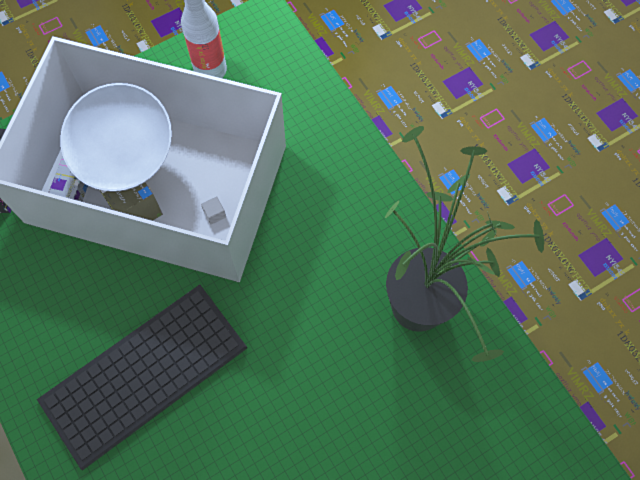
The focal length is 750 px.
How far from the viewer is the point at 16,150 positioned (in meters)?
1.160

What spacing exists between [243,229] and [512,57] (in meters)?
1.315

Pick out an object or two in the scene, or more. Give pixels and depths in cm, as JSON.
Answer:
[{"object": "bowl", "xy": [116, 137], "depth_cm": 120.2}, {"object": "keyboard", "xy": [140, 376], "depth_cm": 114.4}]

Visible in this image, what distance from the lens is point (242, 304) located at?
1.204 meters

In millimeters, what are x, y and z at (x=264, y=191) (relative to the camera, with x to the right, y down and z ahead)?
(-91, -79, 1224)

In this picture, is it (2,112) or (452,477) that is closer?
(452,477)

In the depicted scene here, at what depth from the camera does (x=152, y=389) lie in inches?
44.77

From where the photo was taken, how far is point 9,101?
2093 mm

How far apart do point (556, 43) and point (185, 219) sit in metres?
1.396

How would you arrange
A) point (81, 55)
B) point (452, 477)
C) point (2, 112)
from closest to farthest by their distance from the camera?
point (452, 477), point (81, 55), point (2, 112)

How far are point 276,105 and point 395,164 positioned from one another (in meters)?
0.261

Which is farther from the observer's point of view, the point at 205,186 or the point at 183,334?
the point at 205,186

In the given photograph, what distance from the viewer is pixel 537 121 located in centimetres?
207.2

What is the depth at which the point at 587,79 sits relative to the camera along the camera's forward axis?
6.963 feet

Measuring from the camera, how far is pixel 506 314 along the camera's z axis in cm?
119.8

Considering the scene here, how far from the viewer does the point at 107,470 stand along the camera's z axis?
111.0cm

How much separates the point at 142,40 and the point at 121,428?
137.6 centimetres

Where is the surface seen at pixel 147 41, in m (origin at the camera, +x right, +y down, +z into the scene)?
(-0.500, -0.576, 2.167)
